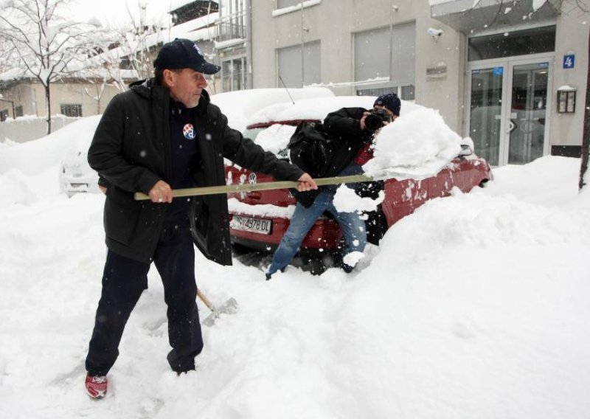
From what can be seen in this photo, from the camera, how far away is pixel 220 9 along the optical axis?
1859cm

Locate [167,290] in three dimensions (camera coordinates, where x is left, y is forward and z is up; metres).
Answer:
(0.74, 2.78, -0.46)

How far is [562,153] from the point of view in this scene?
31.2 feet

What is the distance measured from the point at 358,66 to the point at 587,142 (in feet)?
31.9

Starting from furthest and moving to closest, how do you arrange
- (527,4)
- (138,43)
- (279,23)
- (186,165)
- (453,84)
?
(138,43) > (279,23) > (453,84) > (527,4) > (186,165)

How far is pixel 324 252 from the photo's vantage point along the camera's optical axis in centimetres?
409

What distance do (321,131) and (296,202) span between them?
63 centimetres

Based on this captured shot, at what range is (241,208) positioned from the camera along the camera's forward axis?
4406 millimetres

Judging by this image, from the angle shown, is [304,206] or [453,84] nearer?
[304,206]

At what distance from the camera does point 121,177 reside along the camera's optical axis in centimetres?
234

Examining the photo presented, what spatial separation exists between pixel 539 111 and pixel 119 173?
9854 mm

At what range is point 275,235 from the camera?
417 cm

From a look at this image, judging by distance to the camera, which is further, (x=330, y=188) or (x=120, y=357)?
(x=330, y=188)

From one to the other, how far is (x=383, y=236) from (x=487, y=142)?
8.00 meters

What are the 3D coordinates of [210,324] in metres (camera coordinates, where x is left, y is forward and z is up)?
(0.57, 3.28, -0.78)

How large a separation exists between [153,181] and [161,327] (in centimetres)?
148

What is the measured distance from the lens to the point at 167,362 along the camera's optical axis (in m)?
2.99

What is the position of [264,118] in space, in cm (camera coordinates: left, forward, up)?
(29, 457, 86)

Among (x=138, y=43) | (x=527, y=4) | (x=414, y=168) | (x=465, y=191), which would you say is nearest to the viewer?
(x=414, y=168)

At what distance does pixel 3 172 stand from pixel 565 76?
502 inches

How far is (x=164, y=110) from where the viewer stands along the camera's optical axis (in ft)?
8.07

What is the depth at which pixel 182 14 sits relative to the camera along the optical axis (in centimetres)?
3228

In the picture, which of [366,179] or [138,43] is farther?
[138,43]
